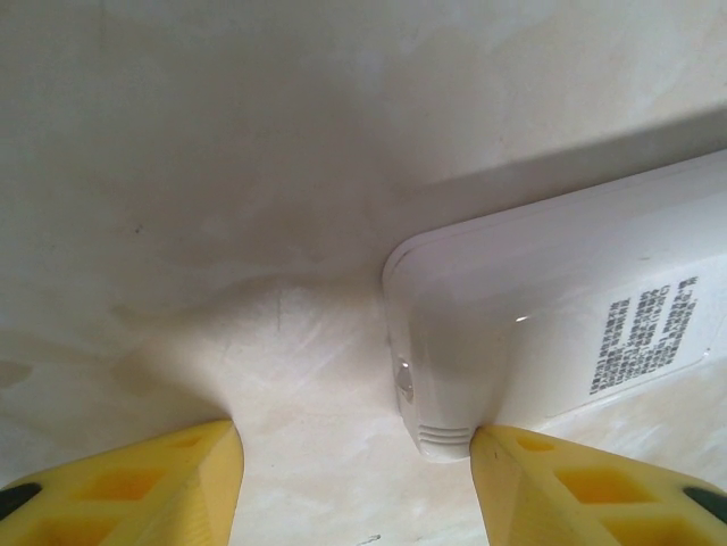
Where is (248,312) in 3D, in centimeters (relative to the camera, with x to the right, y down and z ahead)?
(-1.9, 0.6, 7.8)

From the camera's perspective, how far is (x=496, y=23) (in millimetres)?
64

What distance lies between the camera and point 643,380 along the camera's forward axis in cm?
9.7

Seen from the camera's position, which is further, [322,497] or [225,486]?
[322,497]

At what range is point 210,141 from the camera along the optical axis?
0.201 feet

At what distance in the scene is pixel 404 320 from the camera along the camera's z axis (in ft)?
0.249

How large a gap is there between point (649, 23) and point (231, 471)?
106 mm

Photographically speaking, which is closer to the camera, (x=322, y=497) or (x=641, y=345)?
(x=641, y=345)

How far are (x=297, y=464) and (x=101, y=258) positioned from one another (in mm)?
65

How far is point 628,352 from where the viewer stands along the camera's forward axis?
0.088 m

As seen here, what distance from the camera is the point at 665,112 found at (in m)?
0.082

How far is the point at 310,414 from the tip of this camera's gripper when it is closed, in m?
0.012

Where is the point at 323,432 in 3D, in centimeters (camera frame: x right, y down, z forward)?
(-0.7, 3.5, 10.1)

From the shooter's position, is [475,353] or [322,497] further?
[322,497]

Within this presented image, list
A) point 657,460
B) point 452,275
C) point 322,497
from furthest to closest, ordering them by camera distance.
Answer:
point 657,460
point 322,497
point 452,275

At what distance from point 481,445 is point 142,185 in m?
0.077

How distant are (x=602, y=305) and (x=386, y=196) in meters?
0.042

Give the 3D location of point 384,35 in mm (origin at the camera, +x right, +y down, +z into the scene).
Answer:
(4, -33, 61)

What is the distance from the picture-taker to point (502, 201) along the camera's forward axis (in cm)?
8.1

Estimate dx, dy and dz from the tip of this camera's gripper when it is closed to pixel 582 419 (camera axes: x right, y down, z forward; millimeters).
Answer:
(67, 8, 38)

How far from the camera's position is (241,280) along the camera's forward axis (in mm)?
74

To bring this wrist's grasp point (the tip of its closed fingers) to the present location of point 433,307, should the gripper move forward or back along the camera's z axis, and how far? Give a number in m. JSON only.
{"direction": "back", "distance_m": 0.023}

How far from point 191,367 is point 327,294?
28 millimetres

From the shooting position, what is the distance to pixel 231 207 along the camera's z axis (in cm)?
6.7

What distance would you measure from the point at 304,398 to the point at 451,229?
0.150ft

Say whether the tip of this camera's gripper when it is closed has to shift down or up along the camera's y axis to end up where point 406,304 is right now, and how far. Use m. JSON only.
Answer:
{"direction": "up", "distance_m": 0.030}

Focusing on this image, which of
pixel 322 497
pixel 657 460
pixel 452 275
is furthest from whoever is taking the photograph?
pixel 657 460
